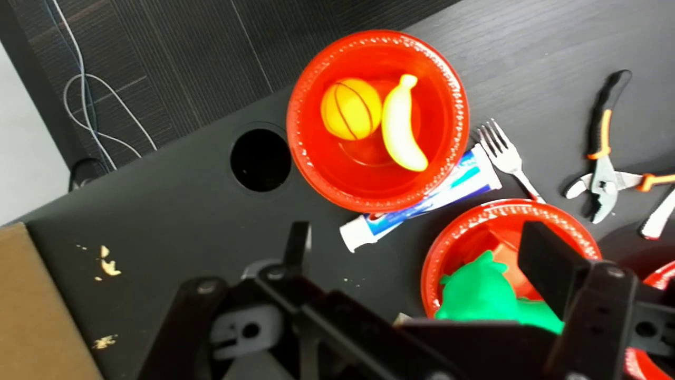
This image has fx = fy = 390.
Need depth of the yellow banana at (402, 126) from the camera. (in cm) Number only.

37

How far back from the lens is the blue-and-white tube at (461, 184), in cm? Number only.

40

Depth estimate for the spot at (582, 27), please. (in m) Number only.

0.39

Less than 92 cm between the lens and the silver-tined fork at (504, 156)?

Yes

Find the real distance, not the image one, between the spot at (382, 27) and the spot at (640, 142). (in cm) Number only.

82

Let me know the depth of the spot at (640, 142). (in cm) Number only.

40

